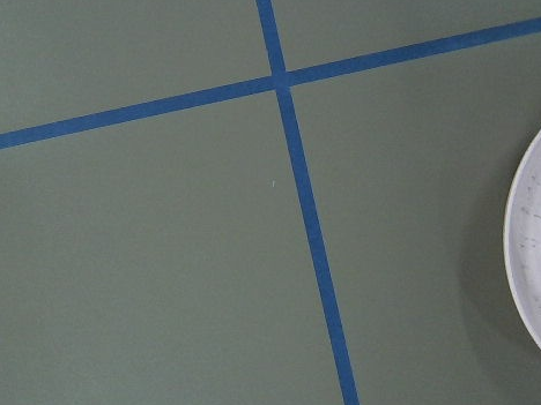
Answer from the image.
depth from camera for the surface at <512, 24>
358 mm

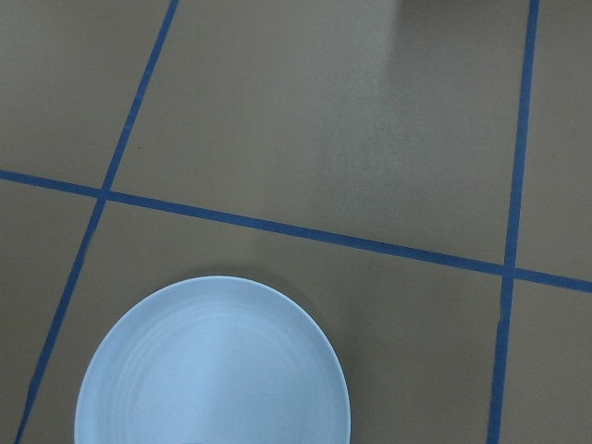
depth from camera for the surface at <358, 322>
388 mm

